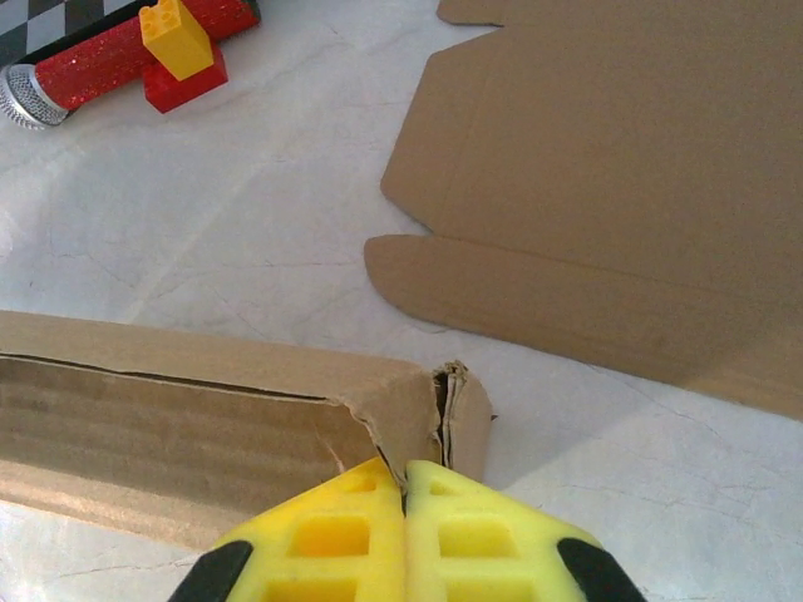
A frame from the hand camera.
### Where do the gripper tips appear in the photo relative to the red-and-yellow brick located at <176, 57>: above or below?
below

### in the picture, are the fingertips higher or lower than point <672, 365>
lower

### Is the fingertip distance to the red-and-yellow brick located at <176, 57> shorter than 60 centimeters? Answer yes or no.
yes

